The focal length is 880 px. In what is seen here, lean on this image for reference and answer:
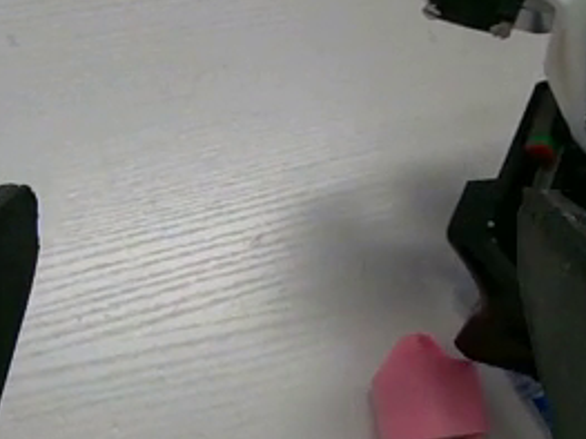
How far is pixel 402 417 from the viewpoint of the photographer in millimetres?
337

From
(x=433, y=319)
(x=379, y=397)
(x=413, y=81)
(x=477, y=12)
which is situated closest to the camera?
(x=477, y=12)

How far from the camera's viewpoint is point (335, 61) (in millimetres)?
414

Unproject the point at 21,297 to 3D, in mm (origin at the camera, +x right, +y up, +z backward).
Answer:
(-45, -13, -148)

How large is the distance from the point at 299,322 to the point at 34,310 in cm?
10.9

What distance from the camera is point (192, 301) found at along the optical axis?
0.375 meters

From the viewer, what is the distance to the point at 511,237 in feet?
0.790

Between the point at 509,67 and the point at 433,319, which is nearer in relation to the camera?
the point at 433,319

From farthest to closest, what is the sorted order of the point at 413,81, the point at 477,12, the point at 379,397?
the point at 413,81
the point at 379,397
the point at 477,12

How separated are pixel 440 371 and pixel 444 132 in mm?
122

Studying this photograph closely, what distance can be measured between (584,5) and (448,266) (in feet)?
0.615

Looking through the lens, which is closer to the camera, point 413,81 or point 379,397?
point 379,397

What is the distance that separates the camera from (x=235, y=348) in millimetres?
372

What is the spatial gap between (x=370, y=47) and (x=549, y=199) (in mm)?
294

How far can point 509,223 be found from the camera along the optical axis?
0.241 meters

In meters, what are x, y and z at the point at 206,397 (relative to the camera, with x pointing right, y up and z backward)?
(-0.035, -0.071, -0.365)

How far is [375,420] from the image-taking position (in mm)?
370

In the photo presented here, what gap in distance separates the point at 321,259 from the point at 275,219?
27 millimetres

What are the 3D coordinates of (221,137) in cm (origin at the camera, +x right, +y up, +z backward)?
(-3.2, 3.8, -39.7)

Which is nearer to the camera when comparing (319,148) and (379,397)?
(379,397)

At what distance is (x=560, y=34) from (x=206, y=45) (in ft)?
0.720

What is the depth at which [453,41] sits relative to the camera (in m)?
0.426

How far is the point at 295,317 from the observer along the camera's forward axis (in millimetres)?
378
